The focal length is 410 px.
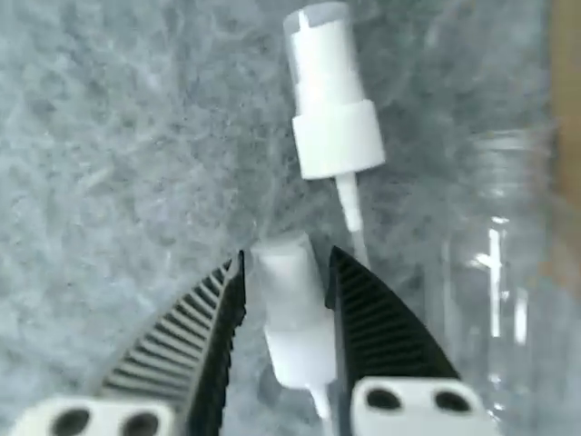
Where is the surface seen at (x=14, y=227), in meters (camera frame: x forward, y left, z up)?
(0.142, 0.095, -0.002)

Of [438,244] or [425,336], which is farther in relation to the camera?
[438,244]

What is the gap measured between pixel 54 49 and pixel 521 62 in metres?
0.147

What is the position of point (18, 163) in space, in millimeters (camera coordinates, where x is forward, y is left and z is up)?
(137, 90, 20)

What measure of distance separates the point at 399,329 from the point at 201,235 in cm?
7.5

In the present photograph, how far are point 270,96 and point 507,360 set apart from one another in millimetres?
127

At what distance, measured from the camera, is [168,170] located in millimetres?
137

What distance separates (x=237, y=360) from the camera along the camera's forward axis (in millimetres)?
151

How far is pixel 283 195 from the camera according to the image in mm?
139

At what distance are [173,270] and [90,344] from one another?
44 mm

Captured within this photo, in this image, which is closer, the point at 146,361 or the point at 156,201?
the point at 146,361

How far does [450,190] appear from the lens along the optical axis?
0.139m

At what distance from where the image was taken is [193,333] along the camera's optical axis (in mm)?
99

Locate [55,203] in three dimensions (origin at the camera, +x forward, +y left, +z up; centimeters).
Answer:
(14.0, 8.0, 0.6)

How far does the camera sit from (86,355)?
15.3cm

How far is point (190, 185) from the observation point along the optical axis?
0.454ft

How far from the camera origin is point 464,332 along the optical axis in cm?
15.0

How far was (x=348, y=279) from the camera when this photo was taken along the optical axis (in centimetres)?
11.8

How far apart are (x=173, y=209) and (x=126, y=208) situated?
1.6cm

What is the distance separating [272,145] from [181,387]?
0.080 m

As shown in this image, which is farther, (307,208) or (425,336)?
(307,208)
